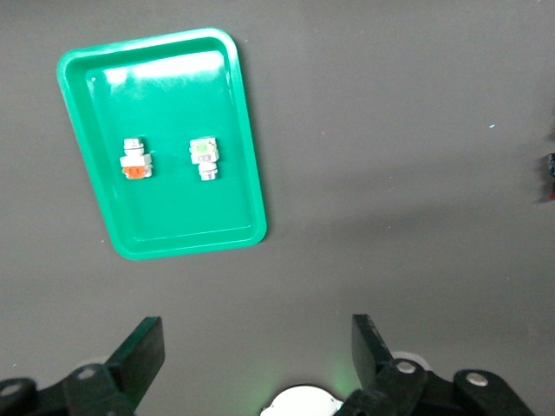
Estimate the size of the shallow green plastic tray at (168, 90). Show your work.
Actual span ≈ 32.9 cm
Edge pixels: (143, 39), (179, 254)
Apparent span = sqrt((179 - 143)^2 + (254 - 39)^2) = 218 px
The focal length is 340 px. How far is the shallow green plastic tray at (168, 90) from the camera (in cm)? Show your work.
Depth = focal length * actual span / apparent span = 340 * 32.9 / 218 = 51.3 cm
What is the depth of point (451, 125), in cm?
51.7
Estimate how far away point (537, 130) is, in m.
0.516
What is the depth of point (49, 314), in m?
0.645
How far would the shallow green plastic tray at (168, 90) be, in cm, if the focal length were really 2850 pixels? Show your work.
Depth = focal length * actual span / apparent span = 2850 * 32.9 / 218 = 430.1 cm
